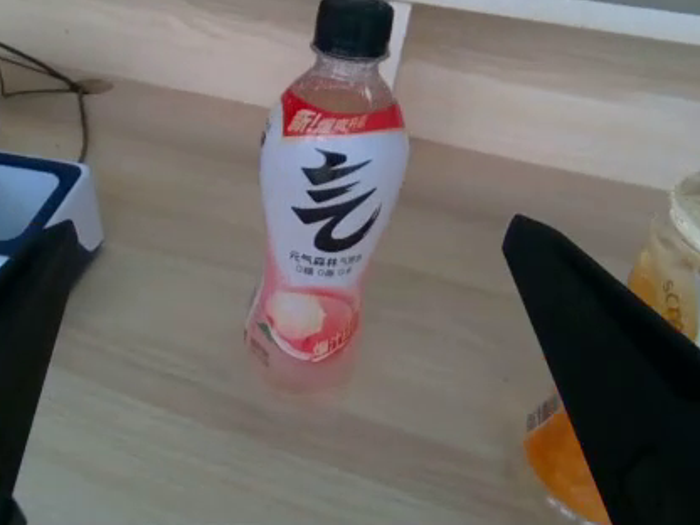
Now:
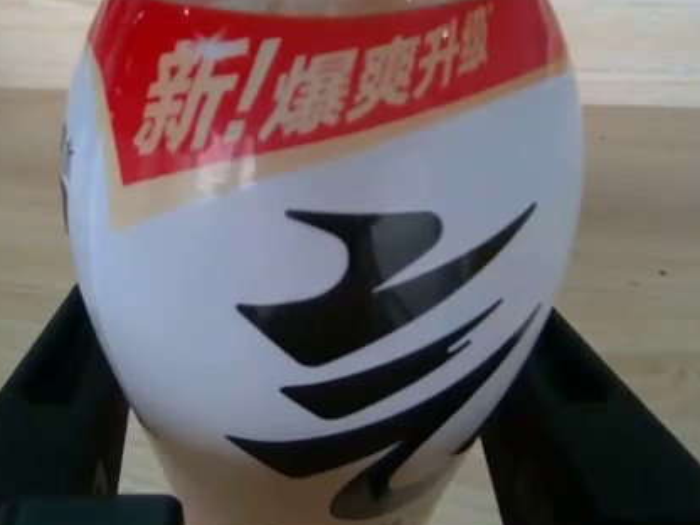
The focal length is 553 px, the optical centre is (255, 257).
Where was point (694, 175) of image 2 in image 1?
[577, 208]
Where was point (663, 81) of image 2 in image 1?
[576, 150]
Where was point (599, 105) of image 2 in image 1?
[536, 158]
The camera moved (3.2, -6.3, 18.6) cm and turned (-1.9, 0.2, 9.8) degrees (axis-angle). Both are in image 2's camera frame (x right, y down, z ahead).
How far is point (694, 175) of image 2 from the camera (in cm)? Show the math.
In image 1: (577, 208)
Lens distortion: small
With the camera's turn undone = (577, 208) rotated by (1.9, -0.2, -9.8) degrees = (561, 135)
Shift in x = 561 - 694 = -133 px
Pixels from centre = 561 - 255 = 306 px
Depth = (focal length × move right - pixels from centre × move ahead) / shift = (553 × 3.2 - 306 × 18.6) / (-133) = (1769.6 - 5691.6) / (-133) = -3922 / (-133) = 29.5 cm
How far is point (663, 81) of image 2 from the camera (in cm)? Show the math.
In image 1: (576, 150)
Lens distortion: small
With the camera's turn undone = (576, 150) rotated by (1.9, -0.2, -9.8) degrees = (552, 78)
Shift in x = 552 - 663 = -111 px
Pixels from centre = 552 - 255 = 297 px
Depth = (focal length × move right - pixels from centre × move ahead) / shift = (553 × 3.2 - 297 × 18.6) / (-111) = (1769.6 - 5524.2) / (-111) = -3754.6 / (-111) = 33.8 cm
